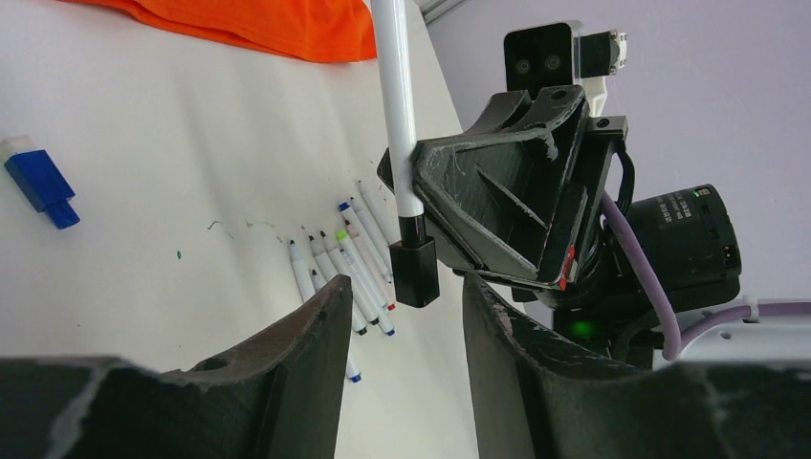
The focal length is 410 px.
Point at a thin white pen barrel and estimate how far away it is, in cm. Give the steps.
Position in the image: (364, 301)
Opposite edges: (331, 249), (374, 318)
Size in pixels = sqrt((374 - 331)^2 + (318 - 249)^2) = 81 px
Physical size: about 6.6 cm
Depth = focal length * physical size / size in pixels = 410 * 6.6 / 81 = 33.4 cm
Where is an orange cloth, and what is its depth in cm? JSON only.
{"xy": [317, 31], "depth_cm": 39.4}
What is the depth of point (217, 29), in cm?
30.0
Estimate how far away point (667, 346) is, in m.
0.240
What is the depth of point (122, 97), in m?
0.230
